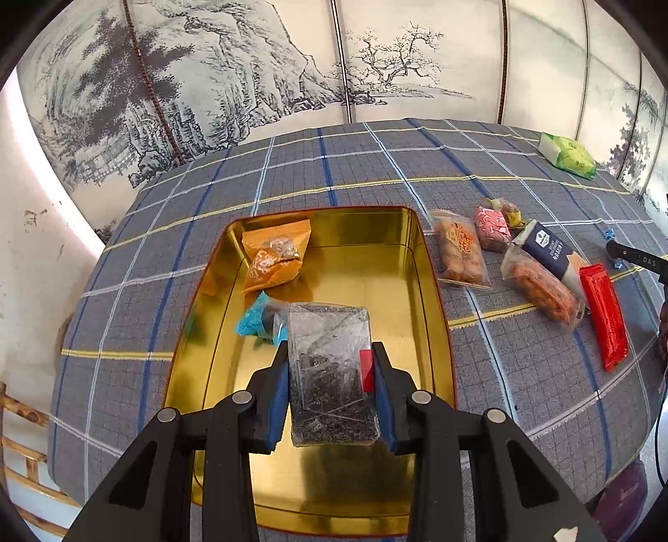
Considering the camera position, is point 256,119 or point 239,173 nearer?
point 239,173

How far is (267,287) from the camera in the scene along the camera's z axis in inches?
8.95

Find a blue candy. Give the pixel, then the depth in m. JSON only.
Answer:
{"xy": [259, 319], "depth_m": 0.190}

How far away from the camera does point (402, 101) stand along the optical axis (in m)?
0.561

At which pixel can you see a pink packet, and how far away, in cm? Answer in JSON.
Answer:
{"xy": [492, 227], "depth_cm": 22.0}

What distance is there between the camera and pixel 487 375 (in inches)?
6.38

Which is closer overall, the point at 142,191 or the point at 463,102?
the point at 142,191

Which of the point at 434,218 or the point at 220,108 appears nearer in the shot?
the point at 434,218

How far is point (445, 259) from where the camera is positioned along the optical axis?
21.5 cm

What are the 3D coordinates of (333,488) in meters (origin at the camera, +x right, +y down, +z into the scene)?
(0.001, 0.136, 0.131)

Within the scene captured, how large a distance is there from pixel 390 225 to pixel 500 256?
12.6 cm

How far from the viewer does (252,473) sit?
0.139 m

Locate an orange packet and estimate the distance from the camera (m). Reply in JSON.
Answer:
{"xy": [276, 257], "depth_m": 0.214}

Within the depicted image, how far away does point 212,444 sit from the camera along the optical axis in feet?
0.178

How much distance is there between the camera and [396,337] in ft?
0.637

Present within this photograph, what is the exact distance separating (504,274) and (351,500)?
0.223 meters

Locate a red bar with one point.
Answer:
(606, 317)

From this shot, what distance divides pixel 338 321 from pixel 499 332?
0.508ft

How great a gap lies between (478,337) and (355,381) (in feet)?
0.442

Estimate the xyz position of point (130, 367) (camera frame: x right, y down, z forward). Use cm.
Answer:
(-21.3, 8.8, 19.9)

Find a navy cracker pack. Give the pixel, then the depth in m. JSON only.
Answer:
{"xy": [551, 250], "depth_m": 0.203}

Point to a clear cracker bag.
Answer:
[459,250]

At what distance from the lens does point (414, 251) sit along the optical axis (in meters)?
0.217
